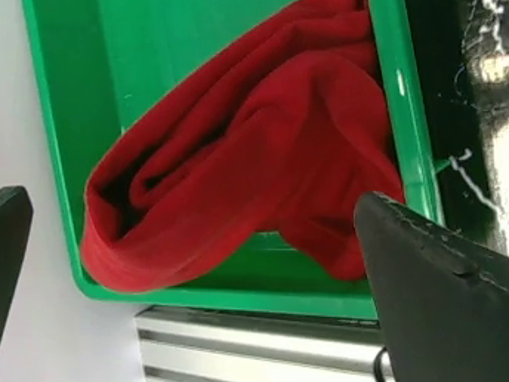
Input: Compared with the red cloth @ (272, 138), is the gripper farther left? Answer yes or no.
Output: yes
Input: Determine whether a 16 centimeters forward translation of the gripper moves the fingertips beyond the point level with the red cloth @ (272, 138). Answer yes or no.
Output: yes
